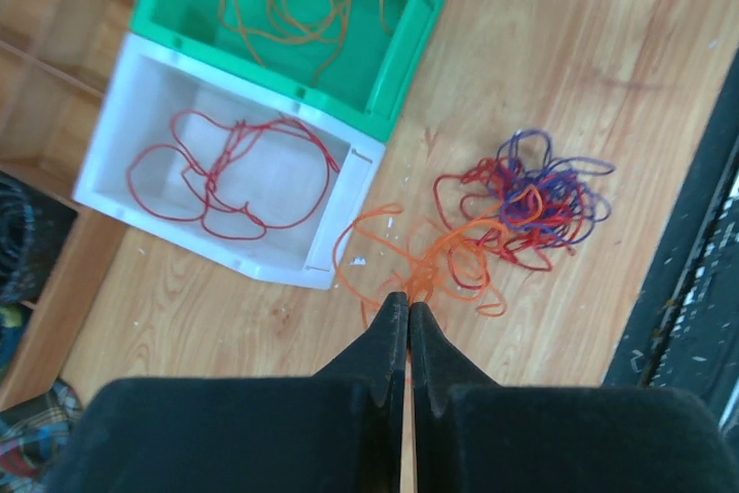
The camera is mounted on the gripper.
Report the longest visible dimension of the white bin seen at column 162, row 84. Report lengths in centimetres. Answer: about 18.3cm
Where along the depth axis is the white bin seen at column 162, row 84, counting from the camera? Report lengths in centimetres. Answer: about 32.1cm
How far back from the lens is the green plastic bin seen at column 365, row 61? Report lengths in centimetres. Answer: about 35.8cm
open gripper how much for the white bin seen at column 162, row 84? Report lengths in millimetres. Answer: about 119mm
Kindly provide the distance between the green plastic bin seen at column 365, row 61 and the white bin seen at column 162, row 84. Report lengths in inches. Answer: about 6.0in
